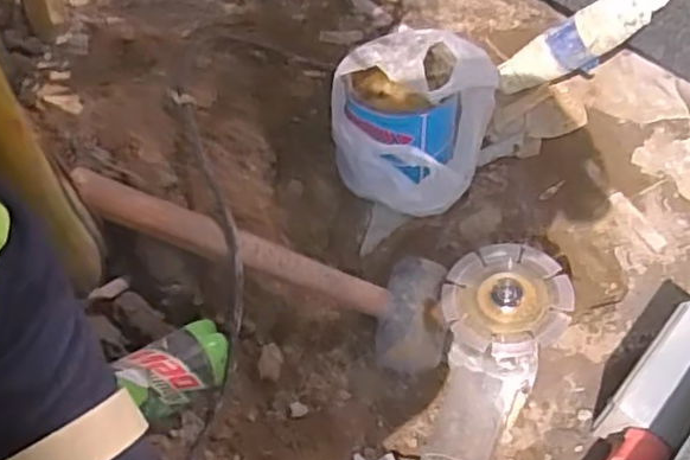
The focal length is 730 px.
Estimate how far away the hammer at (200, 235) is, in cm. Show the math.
Edge pixels: (80, 197), (439, 295)
Actual size parallel to the image plane ≈ 32.2 cm
Size in the image = √((439 - 80)² + (295 - 197)²) = 372 px
Depth = focal length × actual size / size in the image = 730 × 32.2 / 372 = 63.2 cm
